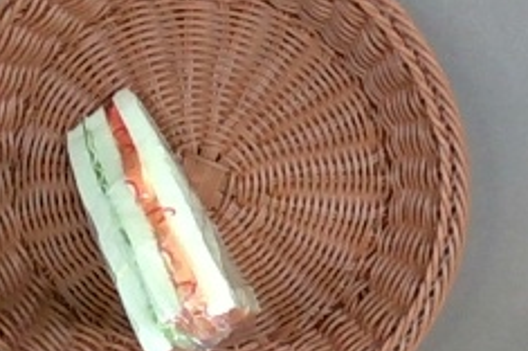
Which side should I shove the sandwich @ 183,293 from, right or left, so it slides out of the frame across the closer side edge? Right.
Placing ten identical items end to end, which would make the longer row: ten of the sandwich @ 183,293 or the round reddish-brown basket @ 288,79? The round reddish-brown basket.
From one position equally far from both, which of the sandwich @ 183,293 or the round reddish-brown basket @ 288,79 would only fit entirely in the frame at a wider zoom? The round reddish-brown basket.
